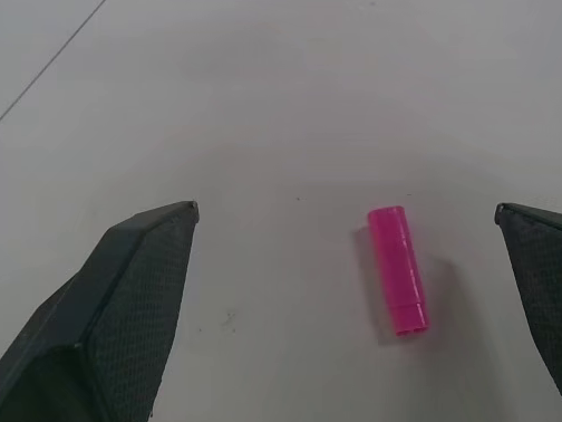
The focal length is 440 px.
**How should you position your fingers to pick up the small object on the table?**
One on each long side, squeezing gently.

**How much does the thing near x=398, y=270 measure along its longest side?**
around 3.2 centimeters

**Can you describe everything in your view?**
A bright pink, slim cylindrical object, possibly a marker or a cap, lies on a plain whitish-grey surface with a few small specks. My dark, textured gripper fingers reach in from the left and right edges. A thin dark line crosses the top left corner.

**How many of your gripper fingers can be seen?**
Two.

